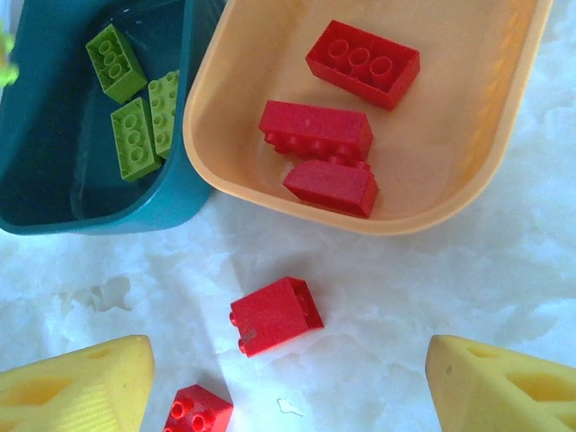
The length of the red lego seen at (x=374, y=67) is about 65 mm.
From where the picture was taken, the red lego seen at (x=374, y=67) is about 213 mm away.
